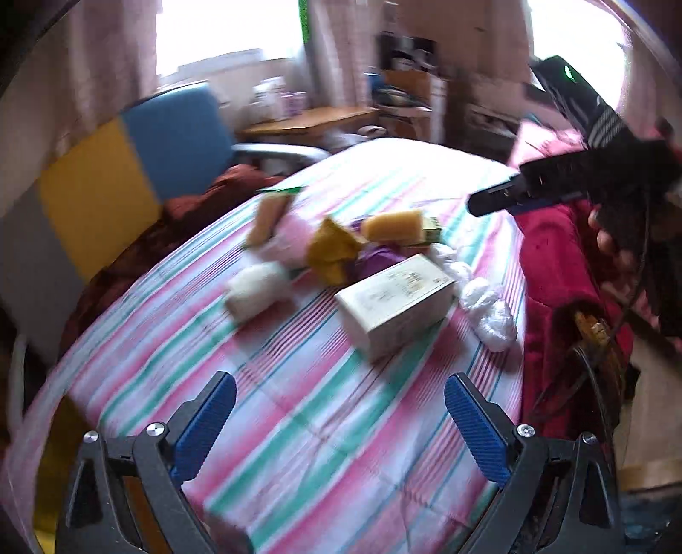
What is the Euclidean distance between the striped cloth near (335, 453) and the yellow sponge near (403, 227)? (Unit: centimetres)
22.7
Which one's nearer, the striped cloth or the yellow sponge near (403, 227)?
striped cloth
The length of the yellow sponge near (403, 227) is what? (Unit: centimetres)
6.9
